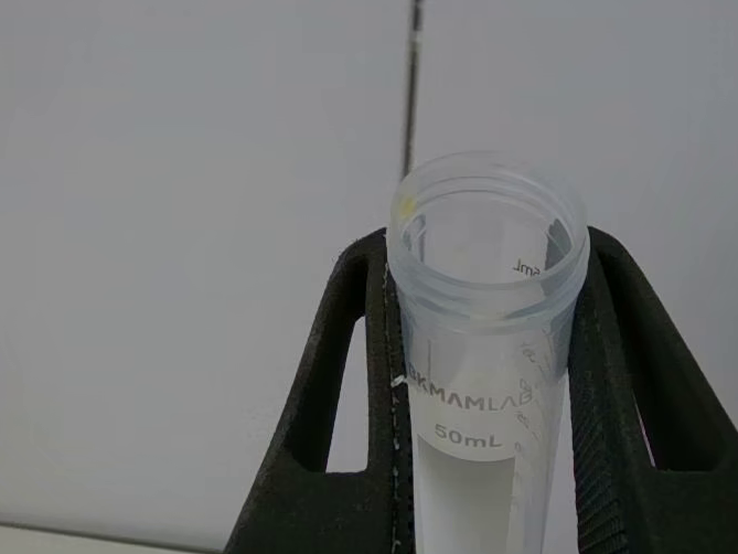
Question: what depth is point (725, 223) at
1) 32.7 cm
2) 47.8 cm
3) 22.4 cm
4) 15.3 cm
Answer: 1

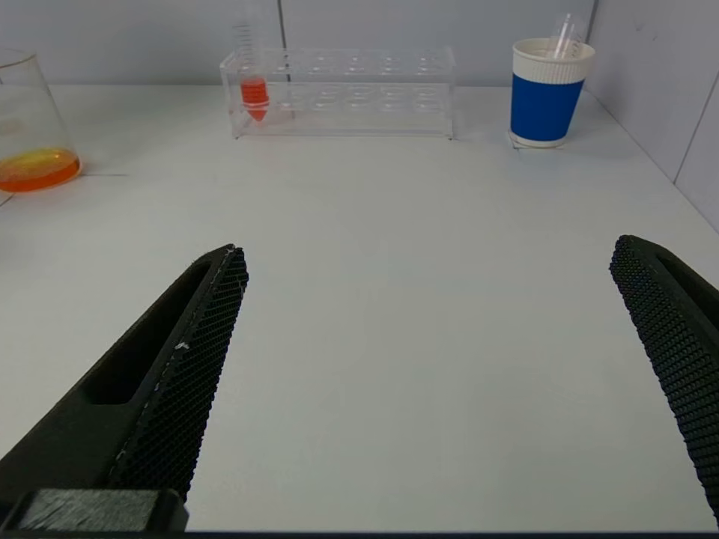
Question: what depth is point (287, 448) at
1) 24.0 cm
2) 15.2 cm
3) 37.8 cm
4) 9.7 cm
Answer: 1

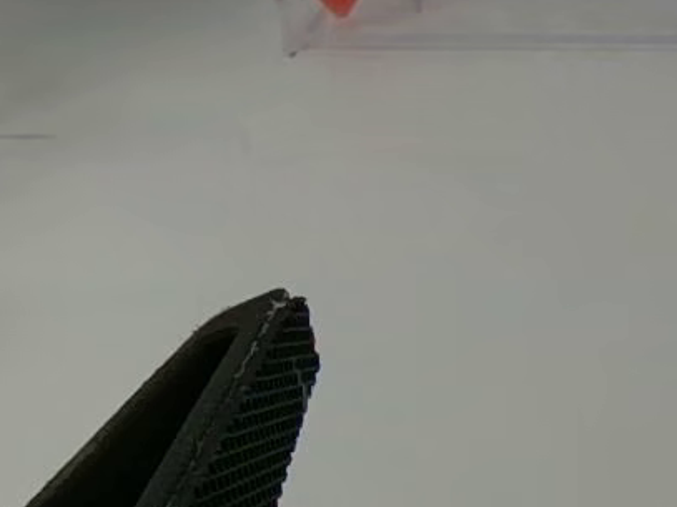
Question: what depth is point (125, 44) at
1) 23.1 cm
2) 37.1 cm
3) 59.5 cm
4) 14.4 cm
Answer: 3

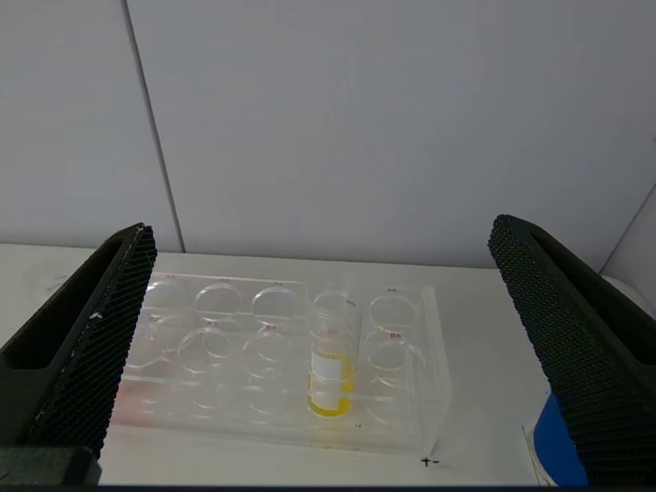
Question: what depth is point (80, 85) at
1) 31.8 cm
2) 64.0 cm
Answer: 1

